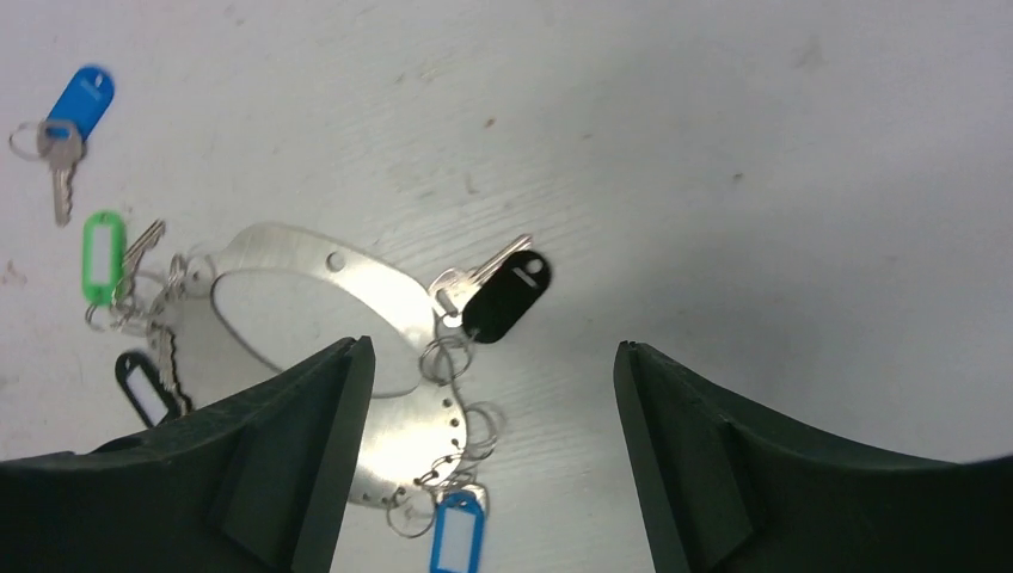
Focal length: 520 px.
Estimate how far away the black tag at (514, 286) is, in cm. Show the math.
Physical size ≈ 4.7 cm
Opposite edges: (471, 335), (541, 257)
Size in the image = √((541 - 471)² + (335 - 257)²) = 105 px
Distance from the camera = focal length · physical size / size in the image = 520 · 4.7 / 105 = 23.3 cm
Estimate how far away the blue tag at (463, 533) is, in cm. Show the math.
Physical size ≈ 2.2 cm
Opposite edges: (435, 530), (481, 535)
Size in the image = √((481 - 435)² + (535 - 530)²) = 46 px
Distance from the camera = focal length · physical size / size in the image = 520 · 2.2 / 46 = 24.9 cm
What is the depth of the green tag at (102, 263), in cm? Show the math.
Physical size ≈ 4.8 cm
Opposite edges: (101, 305), (105, 212)
Size in the image = √((105 - 101)² + (305 - 212)²) = 93 px
Distance from the camera = focal length · physical size / size in the image = 520 · 4.8 / 93 = 26.8 cm
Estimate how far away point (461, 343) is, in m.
0.235
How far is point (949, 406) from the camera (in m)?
0.203
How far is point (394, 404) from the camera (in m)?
0.242
